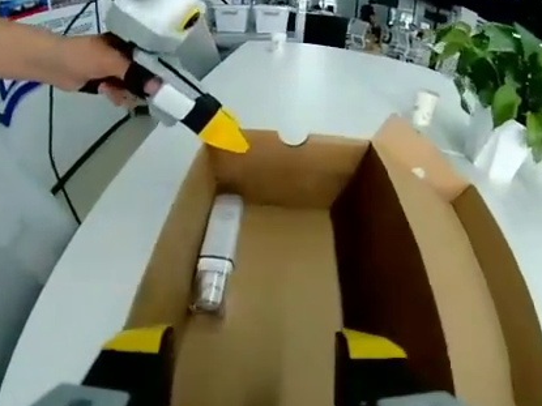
depth reading for the spot at (310, 105):
55.1 cm
estimated 3D distance, the spot at (310, 105) to the spot at (318, 350):
48.7 cm
viewer distance to the spot at (410, 291):
14.8 cm
the spot at (277, 209) distance from lens:
29.5 cm
less depth (the spot at (318, 350) vs the spot at (353, 52)):
the spot at (318, 350)
3D distance between the spot at (388, 269) and the spot at (277, 209):
14.3 cm
